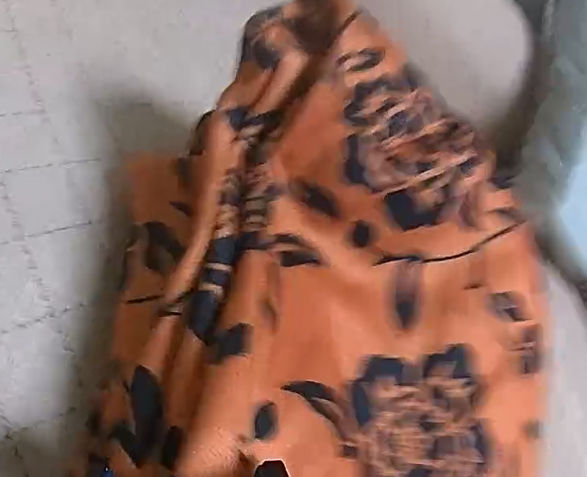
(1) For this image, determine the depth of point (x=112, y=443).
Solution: 10.2 cm
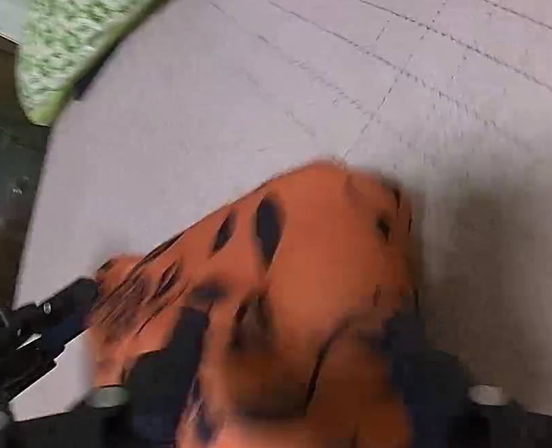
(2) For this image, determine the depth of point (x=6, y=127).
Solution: 105.4 cm
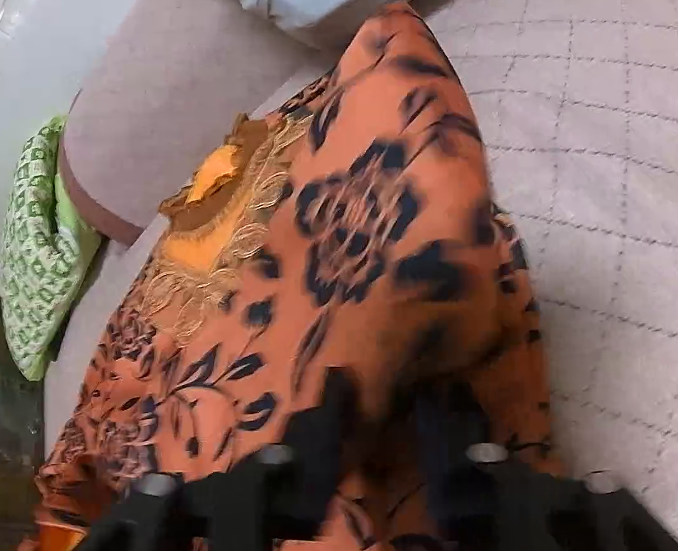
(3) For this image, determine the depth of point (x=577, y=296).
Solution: 12.7 cm
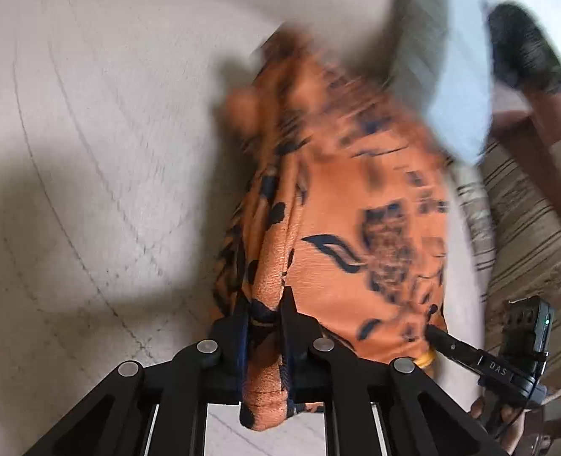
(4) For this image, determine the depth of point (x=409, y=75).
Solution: 33.6 cm
